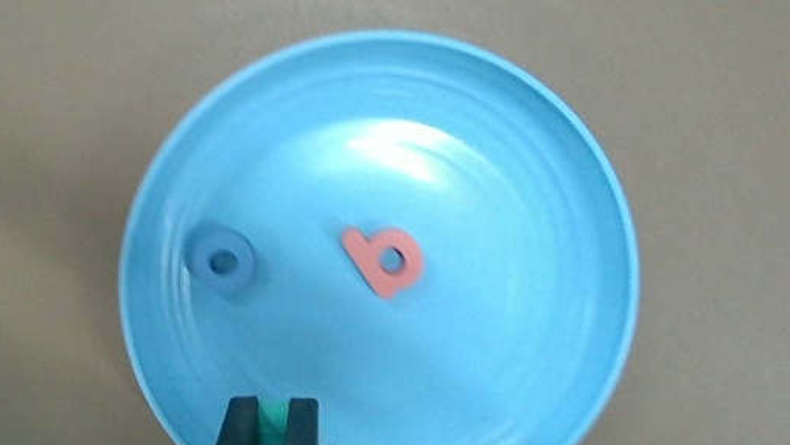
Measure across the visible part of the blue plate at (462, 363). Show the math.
True size ≈ 19.6 cm
Opposite edges: (133, 209), (635, 307)
Apparent size = √((635 - 133)² + (307 - 209)²) = 511 px
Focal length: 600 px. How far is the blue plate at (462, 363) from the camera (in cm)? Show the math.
Distance from the camera = focal length × true size / apparent size = 600 × 19.6 / 511 = 23.0 cm
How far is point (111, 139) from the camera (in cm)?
24.6
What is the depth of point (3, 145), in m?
0.246
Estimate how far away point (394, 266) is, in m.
0.249
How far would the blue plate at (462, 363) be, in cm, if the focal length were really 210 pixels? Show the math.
Distance from the camera = focal length × true size / apparent size = 210 × 19.6 / 511 = 8.1 cm
